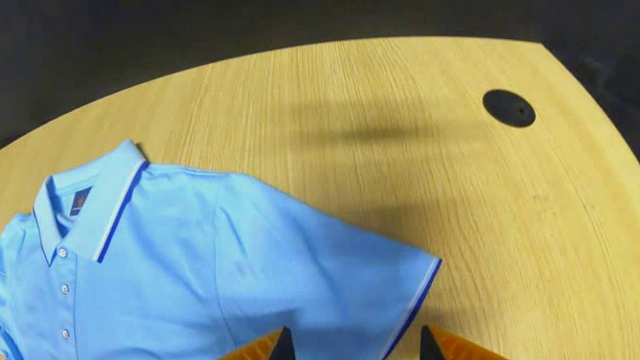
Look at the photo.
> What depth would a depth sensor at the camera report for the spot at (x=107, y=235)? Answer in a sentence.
The distance between the camera and the spot at (x=107, y=235) comes out to 19.7cm.
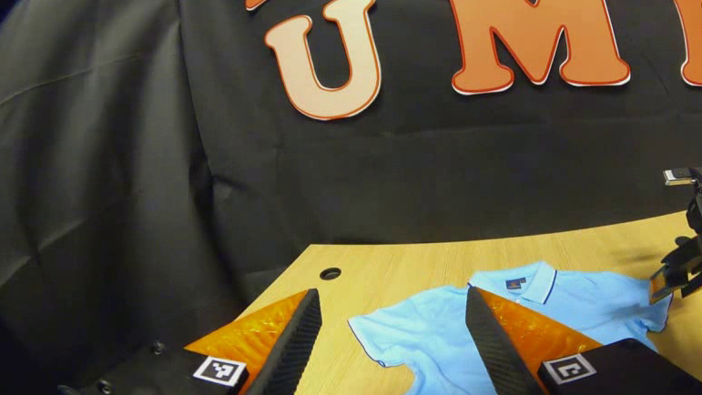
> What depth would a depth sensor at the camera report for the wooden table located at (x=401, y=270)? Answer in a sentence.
The distance between the camera and the wooden table located at (x=401, y=270) comes out to 64.7cm.
